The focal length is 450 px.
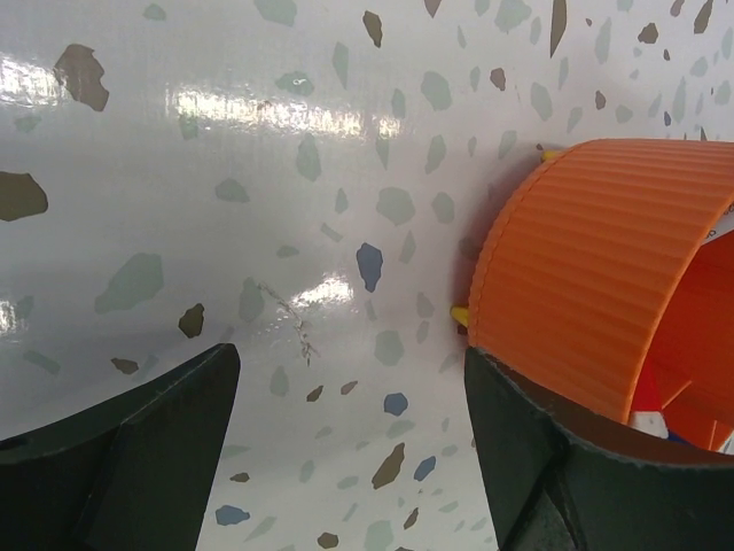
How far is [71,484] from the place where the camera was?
0.064 meters

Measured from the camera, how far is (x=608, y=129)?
0.823 ft

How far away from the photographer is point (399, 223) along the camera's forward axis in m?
0.192

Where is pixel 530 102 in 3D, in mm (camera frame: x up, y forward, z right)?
(85, 215, 75)

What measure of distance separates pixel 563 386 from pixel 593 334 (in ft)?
0.081

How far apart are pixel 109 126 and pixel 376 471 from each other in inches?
7.34

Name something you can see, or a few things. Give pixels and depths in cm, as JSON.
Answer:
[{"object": "tub", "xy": [596, 277], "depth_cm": 14.7}]

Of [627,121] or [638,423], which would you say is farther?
[627,121]

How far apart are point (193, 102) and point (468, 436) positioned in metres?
0.216

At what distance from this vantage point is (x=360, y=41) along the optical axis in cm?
16.3

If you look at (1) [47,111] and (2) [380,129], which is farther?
(2) [380,129]

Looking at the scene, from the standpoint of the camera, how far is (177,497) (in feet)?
0.327

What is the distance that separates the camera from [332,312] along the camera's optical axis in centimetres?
18.6

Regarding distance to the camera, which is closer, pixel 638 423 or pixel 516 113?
pixel 638 423

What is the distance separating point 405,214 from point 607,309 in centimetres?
8.8

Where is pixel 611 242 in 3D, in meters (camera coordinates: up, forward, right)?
(0.012, 0.148, 0.079)

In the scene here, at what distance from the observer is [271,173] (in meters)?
0.158

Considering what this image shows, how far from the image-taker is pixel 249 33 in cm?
14.3
